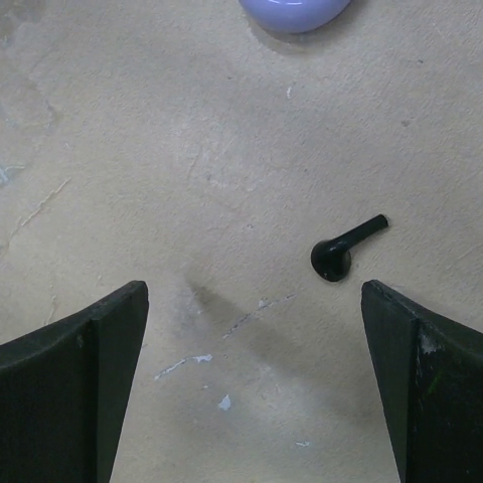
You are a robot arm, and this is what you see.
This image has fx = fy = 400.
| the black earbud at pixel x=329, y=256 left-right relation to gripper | Right. |
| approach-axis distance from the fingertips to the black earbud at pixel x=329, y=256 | 7mm. |
